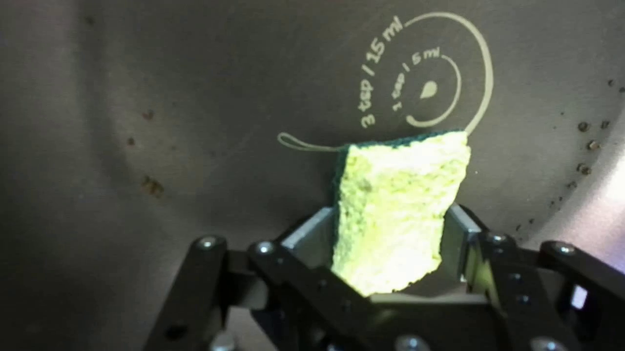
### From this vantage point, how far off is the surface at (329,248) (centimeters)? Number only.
15.4

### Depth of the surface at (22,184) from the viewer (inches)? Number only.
4.7

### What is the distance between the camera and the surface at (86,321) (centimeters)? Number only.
14.5

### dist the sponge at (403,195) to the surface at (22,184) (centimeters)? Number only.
13.2

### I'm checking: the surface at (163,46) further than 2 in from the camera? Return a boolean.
True

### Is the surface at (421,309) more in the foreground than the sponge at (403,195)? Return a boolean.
True

